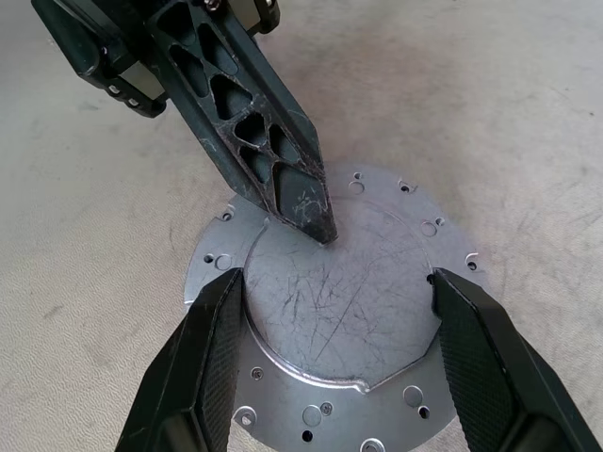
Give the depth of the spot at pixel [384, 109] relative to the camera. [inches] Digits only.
6.6

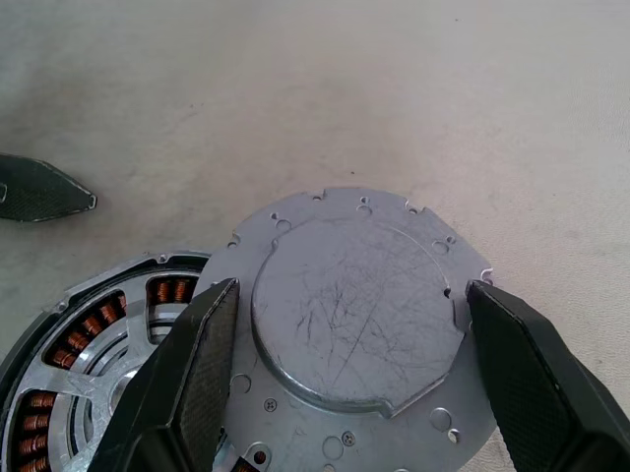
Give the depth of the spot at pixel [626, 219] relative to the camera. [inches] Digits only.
6.1

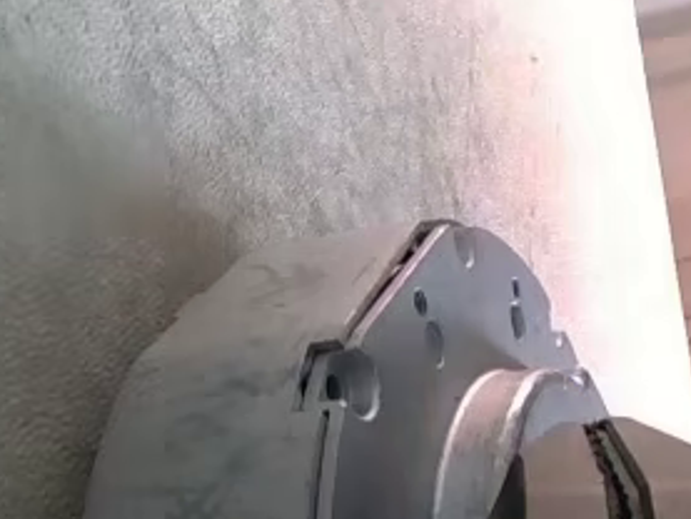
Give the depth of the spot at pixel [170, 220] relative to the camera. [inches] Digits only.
4.9

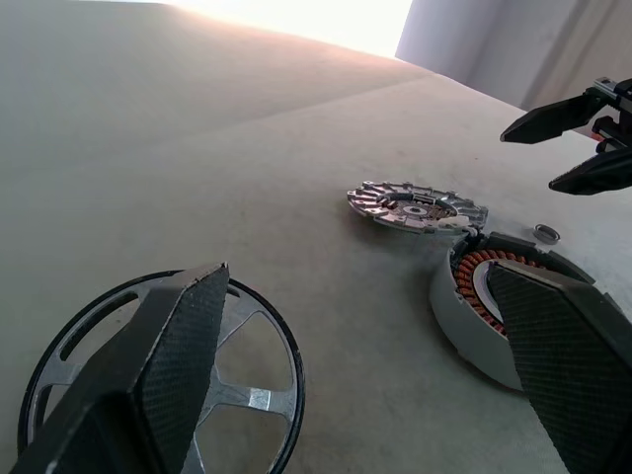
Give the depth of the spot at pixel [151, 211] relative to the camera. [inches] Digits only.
8.7

